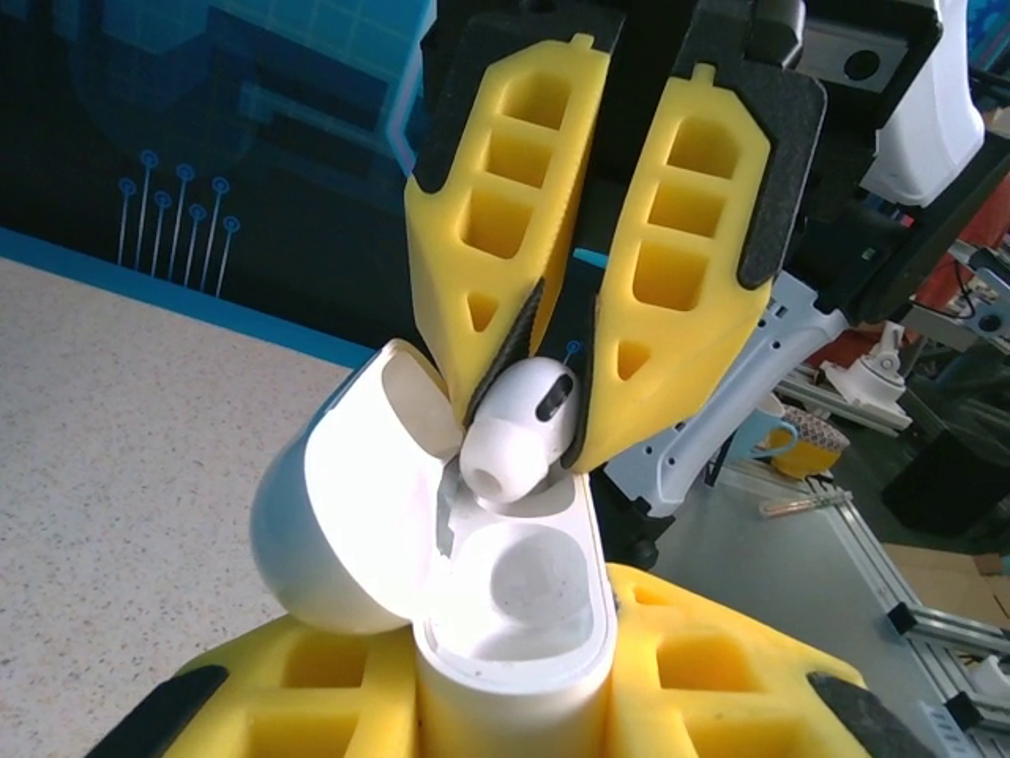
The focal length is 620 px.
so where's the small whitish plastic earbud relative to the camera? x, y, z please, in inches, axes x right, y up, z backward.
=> (0.1, -0.3, -3.3)
